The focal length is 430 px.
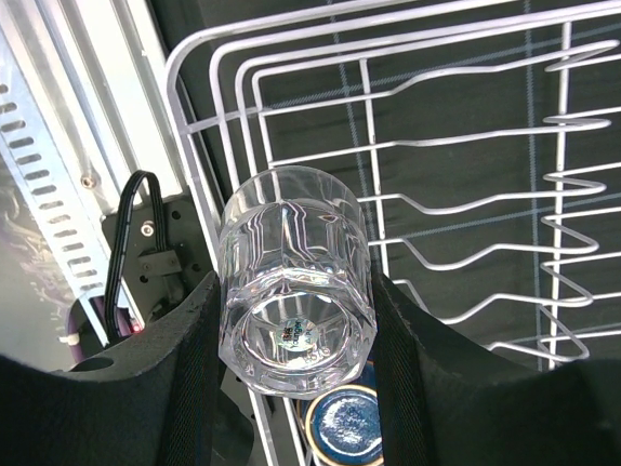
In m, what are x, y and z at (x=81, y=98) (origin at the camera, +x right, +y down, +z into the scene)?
(-0.144, -0.085, 0.265)

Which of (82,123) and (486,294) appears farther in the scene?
(486,294)

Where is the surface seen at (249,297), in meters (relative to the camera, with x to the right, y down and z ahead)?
(-0.018, 0.019, 0.127)

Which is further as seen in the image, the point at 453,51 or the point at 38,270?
the point at 38,270

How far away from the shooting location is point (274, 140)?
271mm

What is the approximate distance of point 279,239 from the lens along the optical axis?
0.14 m

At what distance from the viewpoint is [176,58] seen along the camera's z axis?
0.494ft

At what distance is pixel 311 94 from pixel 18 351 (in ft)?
1.00

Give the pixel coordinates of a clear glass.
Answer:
(296,245)

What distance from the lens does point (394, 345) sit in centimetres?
10.5

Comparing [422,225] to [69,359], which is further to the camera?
[69,359]

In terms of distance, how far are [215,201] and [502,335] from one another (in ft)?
0.77

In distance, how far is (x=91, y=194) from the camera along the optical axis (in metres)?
0.29

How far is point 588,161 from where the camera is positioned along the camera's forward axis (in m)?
0.27

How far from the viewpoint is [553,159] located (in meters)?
0.27

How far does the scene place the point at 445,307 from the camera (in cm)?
31.2

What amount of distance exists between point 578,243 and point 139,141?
0.30 metres

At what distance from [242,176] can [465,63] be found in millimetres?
154
